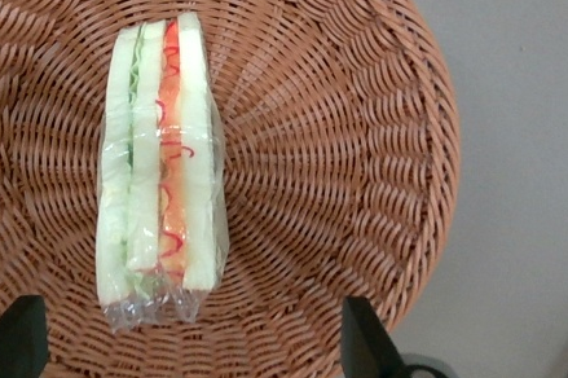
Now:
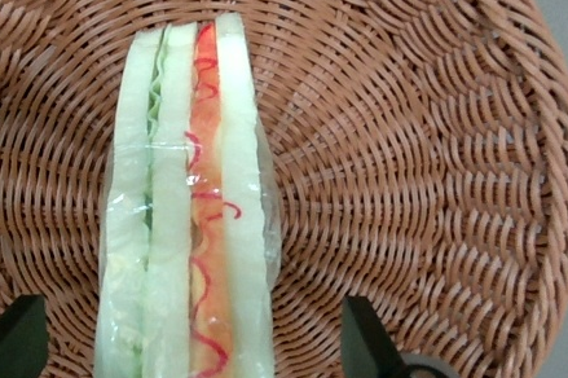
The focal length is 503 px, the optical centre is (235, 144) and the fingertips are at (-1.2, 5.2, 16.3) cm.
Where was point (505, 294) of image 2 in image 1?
[408, 217]
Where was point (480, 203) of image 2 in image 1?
[391, 150]
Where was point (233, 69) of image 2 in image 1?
[190, 53]
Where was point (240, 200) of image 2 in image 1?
[193, 144]
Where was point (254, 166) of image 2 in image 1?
[203, 121]
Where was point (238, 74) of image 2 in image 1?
[194, 57]
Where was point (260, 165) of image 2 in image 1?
[208, 120]
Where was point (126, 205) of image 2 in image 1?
[114, 151]
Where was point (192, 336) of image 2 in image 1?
[160, 231]
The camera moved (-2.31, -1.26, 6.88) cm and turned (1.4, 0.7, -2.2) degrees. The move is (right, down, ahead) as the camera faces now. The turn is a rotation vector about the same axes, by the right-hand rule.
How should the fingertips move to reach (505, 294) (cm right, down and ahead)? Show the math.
In image 1: (408, 217)
Lens distortion: small
Without the rotation = (408, 217) rotated by (-1.4, -0.7, 2.2) degrees = (399, 236)
Shift in x = 399 - 505 = -106 px
Pixels from centre = 399 - 235 = 164 px
Depth = (focal length × move right - pixels from centre × move ahead) / shift = (503 × (-2.31) - 164 × 6.88) / (-106) = (-1161.93 - 1128.32) / (-106) = -2290.25 / (-106) = 21.6 cm
Right of the camera = (x - centre x) × depth / focal length = (505 - 235) × 21.6 / 503 = 11.6 cm
Down from the camera = (y - centre y) × depth / focal length = (294 - 144) × 21.6 / 503 = 6.4 cm
Offset = (right, down, depth) - fingertips = (11.6, 6.4, 21.6) - (-1.2, 5.2, 16.3) = (12.8, 1.2, 5.3) cm
Between the fingers? no
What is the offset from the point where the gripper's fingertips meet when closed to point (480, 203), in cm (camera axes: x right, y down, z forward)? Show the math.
In image 1: (391, 150)
Lens distortion: small
Without the rotation = (391, 150) rotated by (-1.4, -0.7, 2.2) degrees = (384, 168)
Shift in x = 384 - 480 = -96 px
Pixels from centre = 384 - 235 = 149 px
Depth = (focal length × move right - pixels from centre × move ahead) / shift = (503 × (-2.31) - 149 × 6.88) / (-96) = (-1161.93 - 1025.12) / (-96) = -2187.05 / (-96) = 22.8 cm
Right of the camera = (x - centre x) × depth / focal length = (480 - 235) × 22.8 / 503 = 11.1 cm
Down from the camera = (y - centre y) × depth / focal length = (203 - 144) × 22.8 / 503 = 2.7 cm
Offset = (right, down, depth) - fingertips = (11.1, 2.7, 22.8) - (-1.2, 5.2, 16.3) = (12.3, -2.5, 6.5) cm
Between the fingers? no
